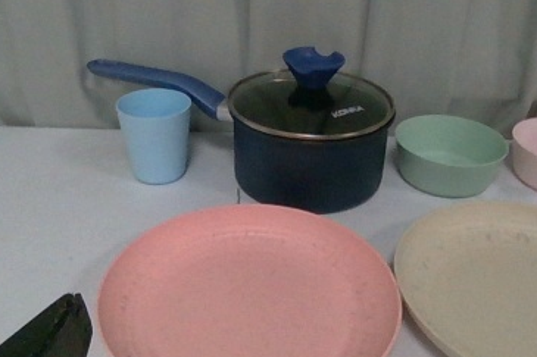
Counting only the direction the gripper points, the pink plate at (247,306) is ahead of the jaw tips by 27.9 centimeters.
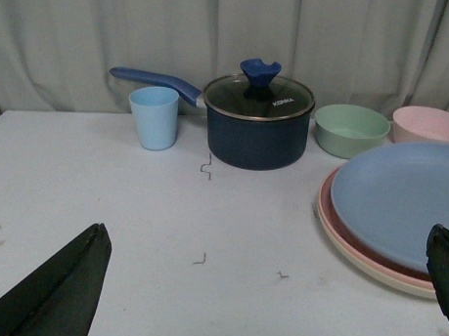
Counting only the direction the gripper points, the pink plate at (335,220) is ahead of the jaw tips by 27.5 centimeters.
